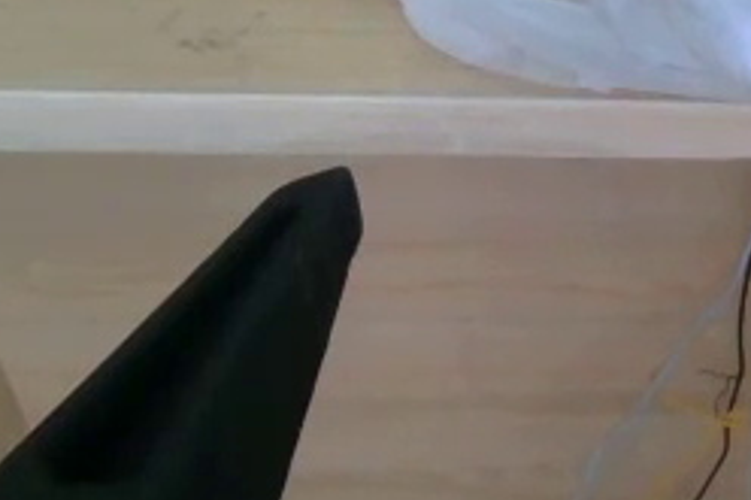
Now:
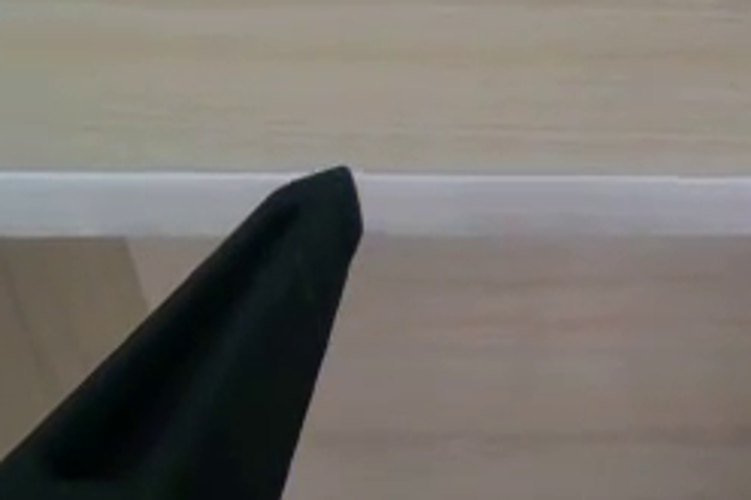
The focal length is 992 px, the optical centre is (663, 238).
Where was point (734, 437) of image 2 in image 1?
[564, 403]
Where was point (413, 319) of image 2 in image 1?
hidden
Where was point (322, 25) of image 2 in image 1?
out of view
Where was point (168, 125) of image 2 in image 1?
out of view
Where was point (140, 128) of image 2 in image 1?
out of view
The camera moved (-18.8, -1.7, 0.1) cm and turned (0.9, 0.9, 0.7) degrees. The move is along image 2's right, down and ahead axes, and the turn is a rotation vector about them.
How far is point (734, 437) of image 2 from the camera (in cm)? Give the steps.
In image 1: (564, 403)
Lens distortion: small
Without the rotation = (564, 403) rotated by (-0.9, -0.9, -0.7) degrees = (550, 421)
Parallax in x = 550 − 734 = -184 px
Pixels from centre = 550 − 663 = -113 px
Depth = (focal length × move right − pixels from centre × move ahead) / parallax = (992 × (-18.8) − (-113) × 0.1) / (-184) = (-18649.6 − (-11.3)) / (-184) = -18638.3 / (-184) = 101.3 cm
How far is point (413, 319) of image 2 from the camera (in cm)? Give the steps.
In image 1: hidden, so can't triangulate
Depth by eye ≈ 88.0 cm
